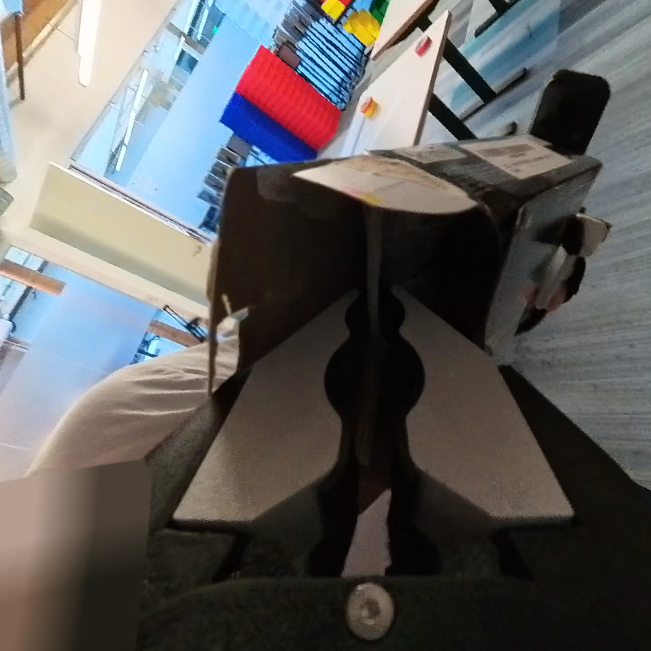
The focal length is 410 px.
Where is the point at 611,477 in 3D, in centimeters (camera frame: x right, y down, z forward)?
(4.9, 2.6, 6.5)

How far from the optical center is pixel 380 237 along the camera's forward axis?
0.119 meters

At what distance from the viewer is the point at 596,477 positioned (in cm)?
6.5

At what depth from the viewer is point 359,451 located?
147 millimetres

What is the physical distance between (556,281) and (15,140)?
19.834 feet

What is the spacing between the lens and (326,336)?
0.349 ft

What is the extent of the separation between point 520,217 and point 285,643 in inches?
5.42

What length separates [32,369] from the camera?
15.172 ft

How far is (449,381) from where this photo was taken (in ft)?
0.290

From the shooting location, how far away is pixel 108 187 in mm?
5158

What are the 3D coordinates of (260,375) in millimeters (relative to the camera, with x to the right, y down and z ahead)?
(-14, 11, 96)

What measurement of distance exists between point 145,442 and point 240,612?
0.352 meters

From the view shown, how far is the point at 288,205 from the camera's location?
10.4cm

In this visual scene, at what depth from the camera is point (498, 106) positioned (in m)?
2.652

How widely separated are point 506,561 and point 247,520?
0.128 feet

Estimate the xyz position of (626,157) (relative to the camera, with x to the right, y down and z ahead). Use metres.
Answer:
(1.318, -0.736, 1.643)
